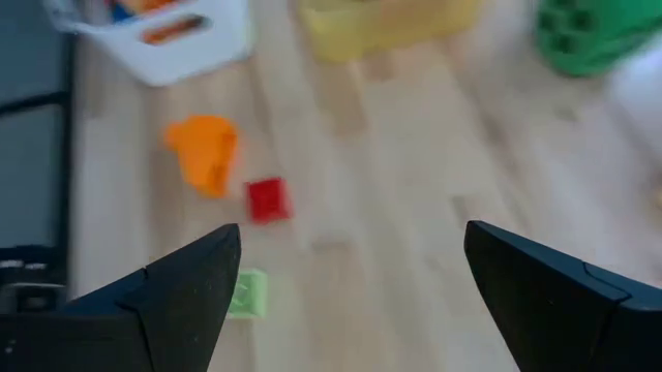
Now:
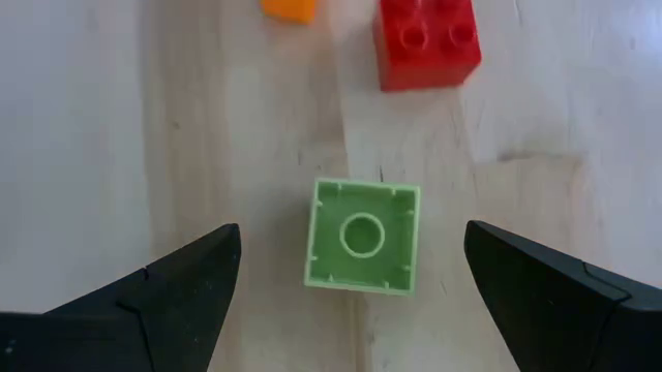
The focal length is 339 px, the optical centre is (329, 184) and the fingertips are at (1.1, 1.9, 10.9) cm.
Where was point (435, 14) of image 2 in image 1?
[273, 191]
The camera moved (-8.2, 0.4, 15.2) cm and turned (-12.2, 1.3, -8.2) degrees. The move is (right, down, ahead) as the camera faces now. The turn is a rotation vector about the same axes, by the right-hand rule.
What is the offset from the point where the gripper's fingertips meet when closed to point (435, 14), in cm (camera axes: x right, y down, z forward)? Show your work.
In image 1: (273, 191)
Lens distortion: small
Without the rotation = (273, 191) rotated by (12.2, -1.3, 8.2) degrees = (269, 109)
Disparity in x = 269 − 435 = -166 px
Pixels from centre = 269 − 329 = -60 px
Depth = (focal length × move right − pixels from centre × move ahead) / disparity = (339 × (-8.2) − (-60) × 15.2) / (-166) = (-2779.8 − (-912)) / (-166) = -1867.8 / (-166) = 11.3 cm
Right of the camera = (x − centre x) × depth / focal length = (435 − 329) × 11.3 / 339 = 3.5 cm
Down from the camera = (y − centre y) × depth / focal length = (14 − 184) × 11.3 / 339 = -5.7 cm
From the fingertips = (right, down, depth) − fingertips = (3.5, -5.7, 11.3) − (1.1, 1.9, 10.9) = (2.4, -7.6, 0.4) cm
Between the fingers? no
